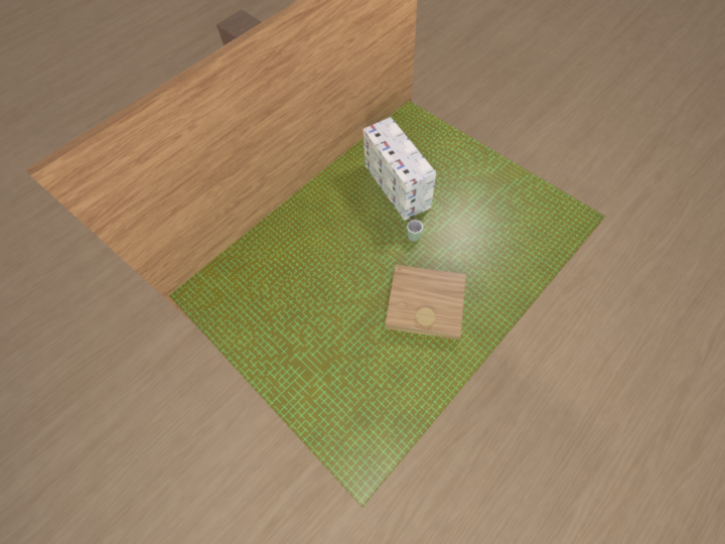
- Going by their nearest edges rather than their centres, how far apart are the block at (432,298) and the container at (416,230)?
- 0.094 m
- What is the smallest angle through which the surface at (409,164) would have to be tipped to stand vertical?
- 90°
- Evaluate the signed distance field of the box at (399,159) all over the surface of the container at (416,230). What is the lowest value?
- 0.036 m
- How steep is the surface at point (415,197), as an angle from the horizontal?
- 90°
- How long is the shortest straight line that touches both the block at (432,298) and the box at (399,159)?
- 0.160 m
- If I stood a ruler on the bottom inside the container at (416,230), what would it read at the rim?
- 0.039 m
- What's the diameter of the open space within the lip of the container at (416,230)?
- 0.038 m
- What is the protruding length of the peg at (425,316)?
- 0.010 m
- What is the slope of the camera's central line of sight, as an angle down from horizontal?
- 62°
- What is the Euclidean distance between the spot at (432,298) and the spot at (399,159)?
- 0.368 m
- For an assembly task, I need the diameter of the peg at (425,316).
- 0.046 m
